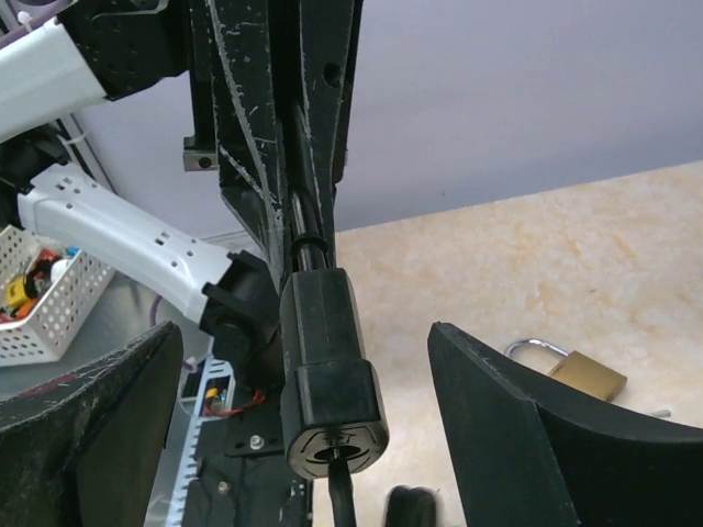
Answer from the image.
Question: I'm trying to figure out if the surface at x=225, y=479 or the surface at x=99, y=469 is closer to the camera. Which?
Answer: The surface at x=99, y=469, it seems.

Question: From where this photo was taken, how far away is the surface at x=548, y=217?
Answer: I'd estimate 0.652m.

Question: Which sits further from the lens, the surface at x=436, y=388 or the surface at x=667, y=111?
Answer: Looks like the surface at x=667, y=111.

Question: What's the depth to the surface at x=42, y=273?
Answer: Approximately 0.743m.

